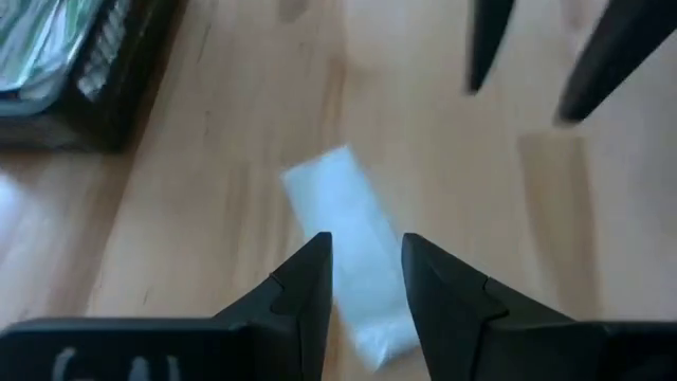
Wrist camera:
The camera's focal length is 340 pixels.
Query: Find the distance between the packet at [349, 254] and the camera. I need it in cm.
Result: 13.1 centimetres
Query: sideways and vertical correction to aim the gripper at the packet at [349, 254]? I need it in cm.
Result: Left: 0.7 centimetres; down: 1.1 centimetres
